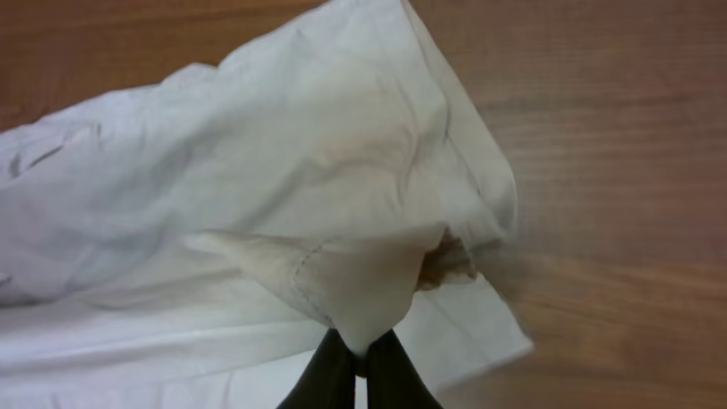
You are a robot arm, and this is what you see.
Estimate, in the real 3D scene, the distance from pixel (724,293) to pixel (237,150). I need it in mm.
377 millimetres
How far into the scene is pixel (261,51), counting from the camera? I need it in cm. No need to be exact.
34 centimetres
